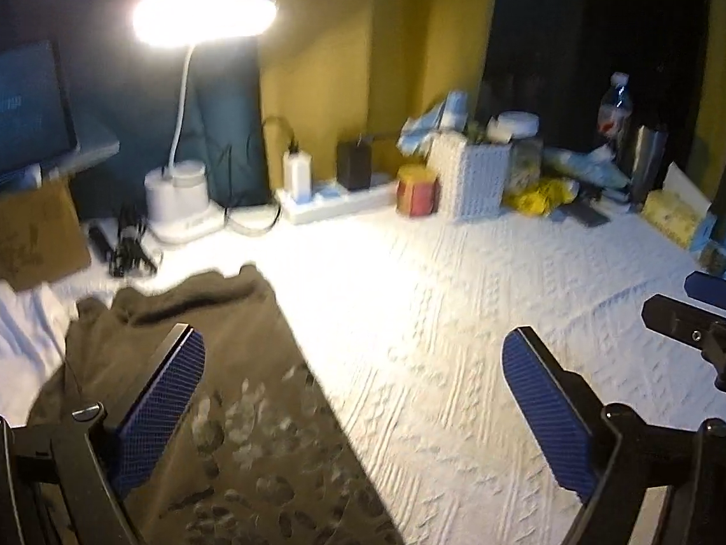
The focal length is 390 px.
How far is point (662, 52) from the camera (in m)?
0.71
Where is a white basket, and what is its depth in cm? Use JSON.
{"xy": [469, 178], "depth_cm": 51.7}
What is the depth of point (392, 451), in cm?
24.8
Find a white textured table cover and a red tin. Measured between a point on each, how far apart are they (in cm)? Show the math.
White textured table cover: at (459, 350), depth ≈ 33.8 cm
Red tin: at (416, 191), depth ≈ 54.2 cm
Gap in the image plane ≈ 16.3 cm
Depth gap = 54.2 − 33.8 = 20.4 cm
Straight-line distance = √(gap in the image plane² + depth gap²) = √(16.3² + 20.4²) = 26.1 cm
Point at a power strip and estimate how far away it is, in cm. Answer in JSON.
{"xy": [331, 197], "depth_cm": 55.7}
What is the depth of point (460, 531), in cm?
18.7
